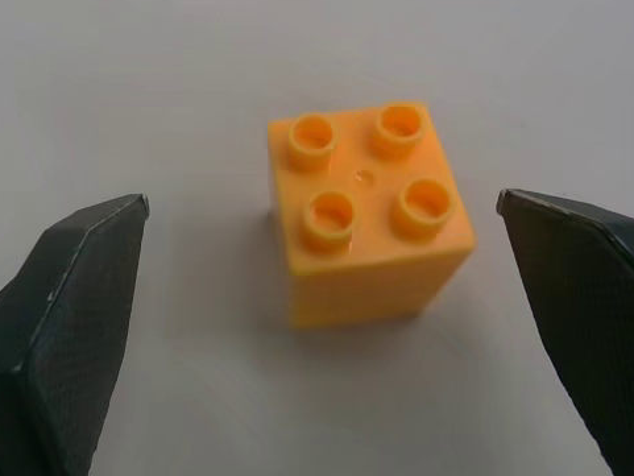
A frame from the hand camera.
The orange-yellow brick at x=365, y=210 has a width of 30 mm.
